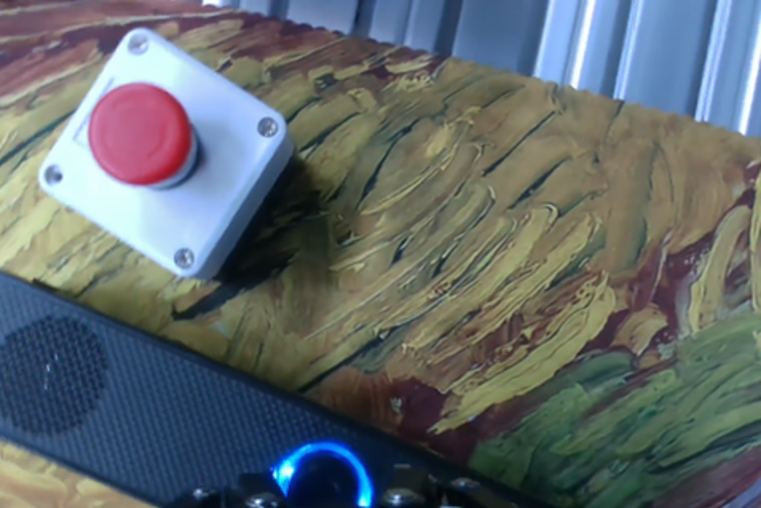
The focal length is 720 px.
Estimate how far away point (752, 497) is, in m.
0.320
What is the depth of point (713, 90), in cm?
33.2
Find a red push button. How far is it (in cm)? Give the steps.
Position in the image: (139, 127)
Endpoints: (88, 134), (192, 134)
Apparent size = 192 - 88 = 104 px
Real size ~ 3.4 cm
Distance from the camera = focal length * real size / apparent size = 720 * 3.4 / 104 = 23.5 cm
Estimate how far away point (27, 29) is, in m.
0.334
